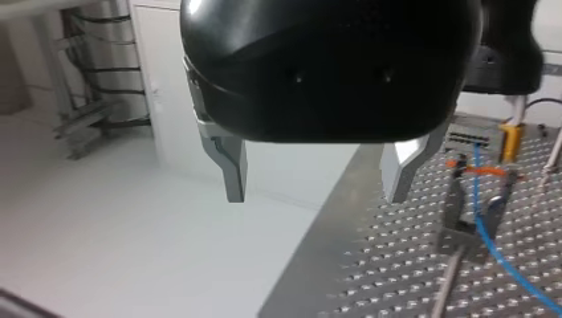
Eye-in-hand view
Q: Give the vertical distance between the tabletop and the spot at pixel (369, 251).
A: roughly 0.0cm
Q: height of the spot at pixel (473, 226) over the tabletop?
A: roughly 12.2cm
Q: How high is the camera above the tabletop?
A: roughly 26.7cm
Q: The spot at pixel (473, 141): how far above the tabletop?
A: roughly 13.1cm
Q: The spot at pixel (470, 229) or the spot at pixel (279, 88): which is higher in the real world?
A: the spot at pixel (279, 88)
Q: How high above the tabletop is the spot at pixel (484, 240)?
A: roughly 11.8cm
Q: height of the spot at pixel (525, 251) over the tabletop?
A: roughly 0.0cm
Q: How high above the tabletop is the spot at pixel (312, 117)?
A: roughly 23.4cm
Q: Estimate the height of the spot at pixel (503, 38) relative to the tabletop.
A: roughly 21.0cm
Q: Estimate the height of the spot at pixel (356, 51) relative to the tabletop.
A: roughly 24.9cm
